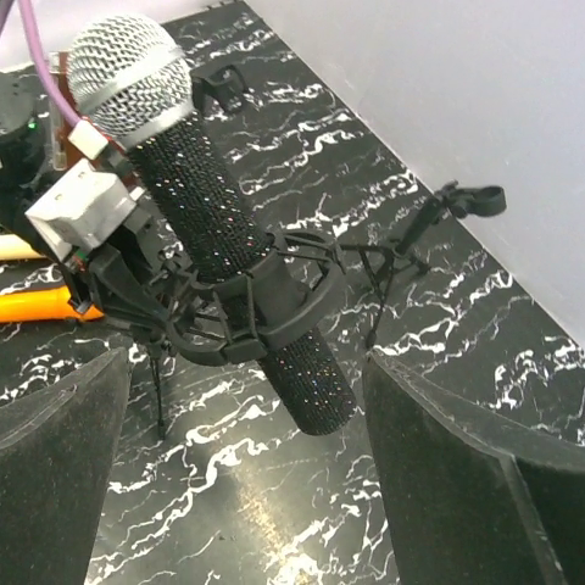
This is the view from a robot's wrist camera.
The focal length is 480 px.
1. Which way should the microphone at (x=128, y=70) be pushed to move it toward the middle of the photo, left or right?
right
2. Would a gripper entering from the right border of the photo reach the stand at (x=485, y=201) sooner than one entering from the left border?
yes
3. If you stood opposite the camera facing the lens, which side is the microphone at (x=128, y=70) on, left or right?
right
